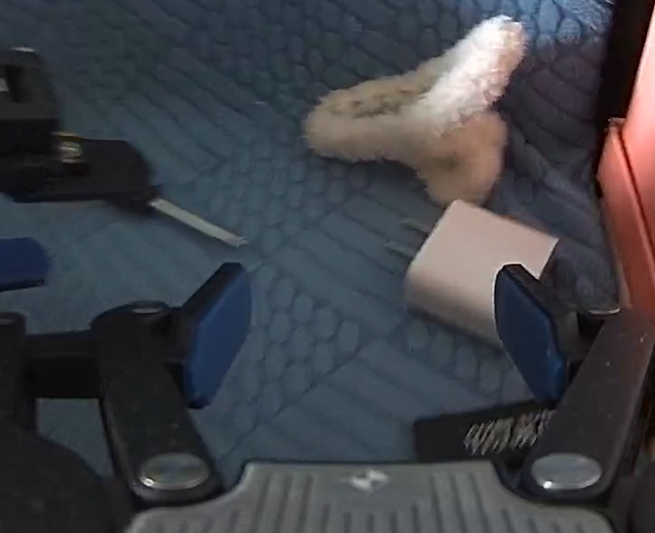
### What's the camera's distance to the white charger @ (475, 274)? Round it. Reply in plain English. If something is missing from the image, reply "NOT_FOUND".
It's about 23 centimeters away.

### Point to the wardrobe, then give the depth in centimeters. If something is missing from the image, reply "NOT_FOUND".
NOT_FOUND

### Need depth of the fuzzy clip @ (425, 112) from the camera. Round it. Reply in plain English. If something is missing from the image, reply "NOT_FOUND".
Maybe 24 centimeters.

